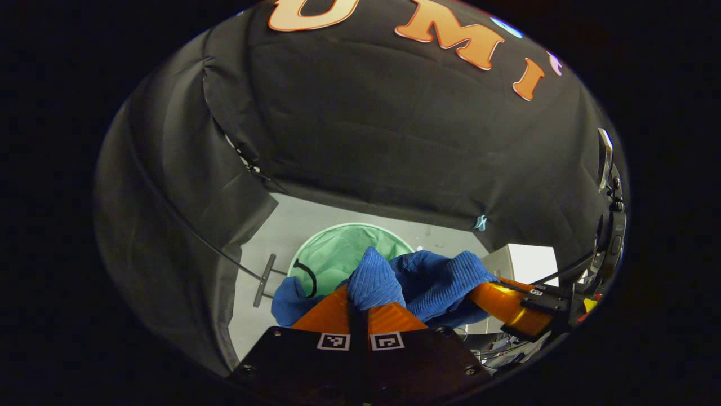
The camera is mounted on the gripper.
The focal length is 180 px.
distance camera point [232, 305]
A rough figure will do. Write numbers in words.
=> five hundred ninety-four millimetres
What's the z-distance of point [297, 247] from the camera? A rough figure will do. Write numbers in words.
=> eight hundred sixty-one millimetres
I'm trying to figure out if point [278, 329] or point [442, 248] is closer to the camera. Which?
=> point [278, 329]
How far off is point [417, 208] from whoever took this picture? A rough figure will do. Write numbers in words.
=> one thousand forty-eight millimetres
Find how much deeper point [508, 243] is than point [334, 78] in this image. A rough figure will do. Write numbers in words.
=> seven hundred five millimetres
